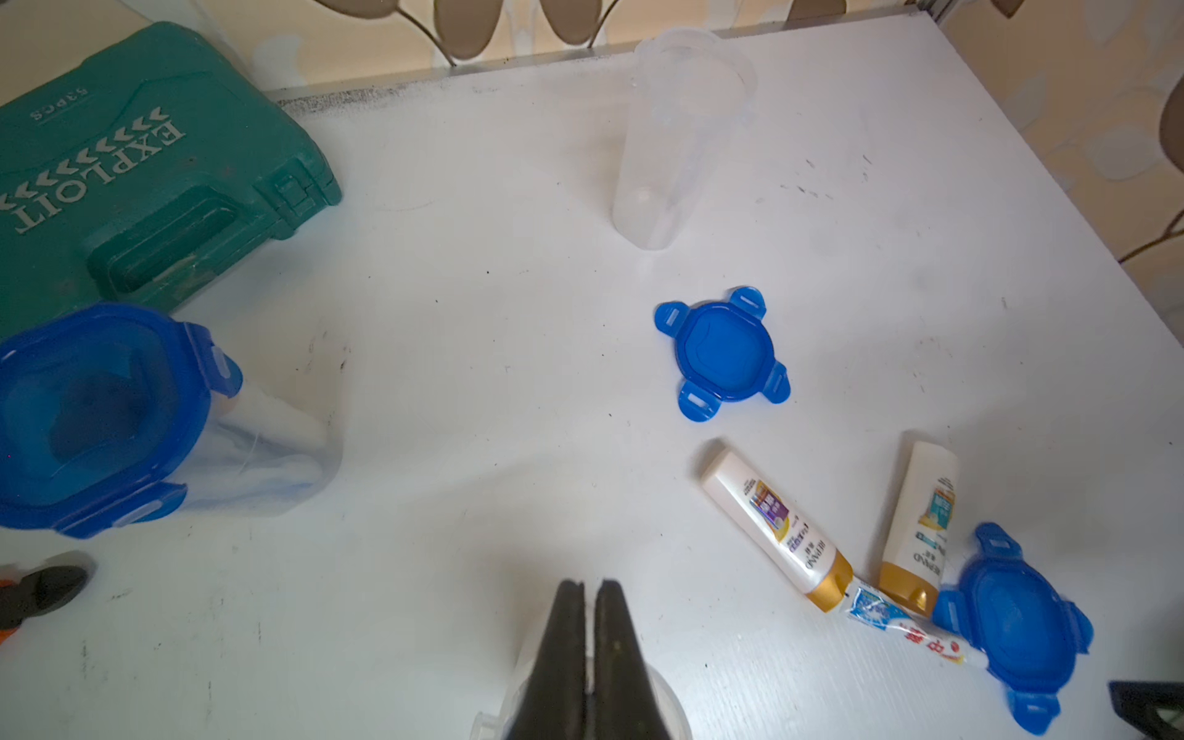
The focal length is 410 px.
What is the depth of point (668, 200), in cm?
32.9
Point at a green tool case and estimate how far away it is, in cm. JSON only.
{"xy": [158, 168], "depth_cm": 29.9}
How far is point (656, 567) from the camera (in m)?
0.300
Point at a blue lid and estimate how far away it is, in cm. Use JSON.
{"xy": [729, 368], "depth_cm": 34.8}
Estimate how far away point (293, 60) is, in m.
0.390
